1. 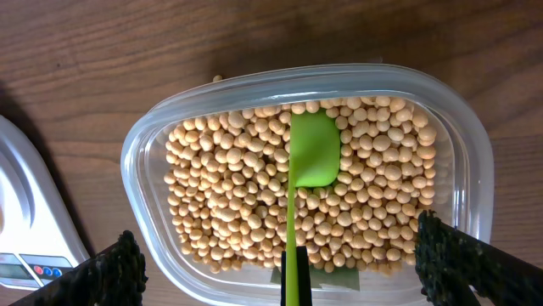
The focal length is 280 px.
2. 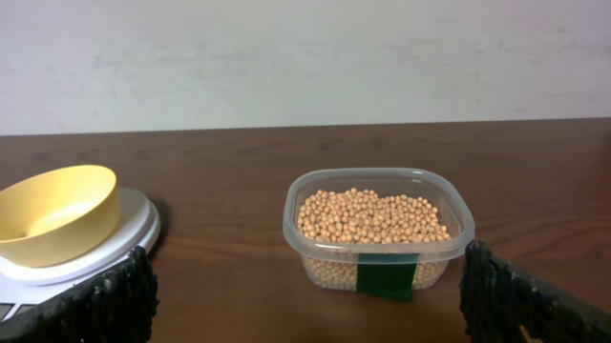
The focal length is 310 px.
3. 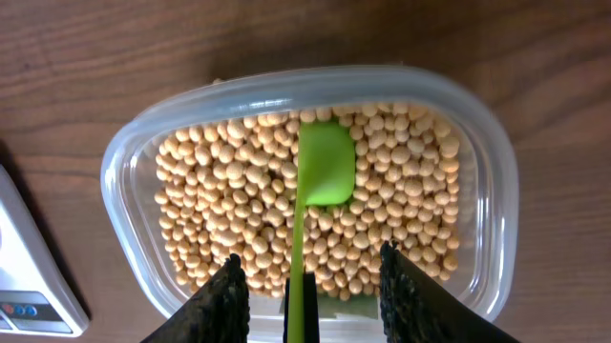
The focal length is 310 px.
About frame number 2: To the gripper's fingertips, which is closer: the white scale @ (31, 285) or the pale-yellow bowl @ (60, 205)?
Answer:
white scale
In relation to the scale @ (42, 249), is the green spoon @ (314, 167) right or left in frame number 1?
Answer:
right
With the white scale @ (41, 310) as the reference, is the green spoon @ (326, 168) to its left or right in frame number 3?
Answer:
right
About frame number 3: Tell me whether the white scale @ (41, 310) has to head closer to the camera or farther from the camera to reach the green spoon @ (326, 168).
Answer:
closer
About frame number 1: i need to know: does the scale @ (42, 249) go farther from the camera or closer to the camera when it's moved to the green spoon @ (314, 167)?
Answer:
closer
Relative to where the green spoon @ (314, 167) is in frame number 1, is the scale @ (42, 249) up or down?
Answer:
down
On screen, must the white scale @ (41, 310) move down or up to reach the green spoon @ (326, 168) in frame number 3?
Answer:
up
